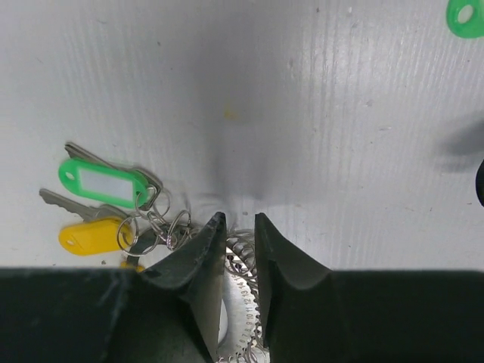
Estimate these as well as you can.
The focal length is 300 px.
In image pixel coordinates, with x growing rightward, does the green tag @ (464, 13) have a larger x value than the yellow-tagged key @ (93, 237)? yes
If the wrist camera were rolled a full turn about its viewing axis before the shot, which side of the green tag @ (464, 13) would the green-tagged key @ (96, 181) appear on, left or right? left
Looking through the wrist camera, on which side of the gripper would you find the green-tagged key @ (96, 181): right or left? left
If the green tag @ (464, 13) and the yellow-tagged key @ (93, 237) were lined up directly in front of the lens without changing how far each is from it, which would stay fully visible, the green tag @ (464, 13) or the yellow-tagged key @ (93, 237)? the green tag
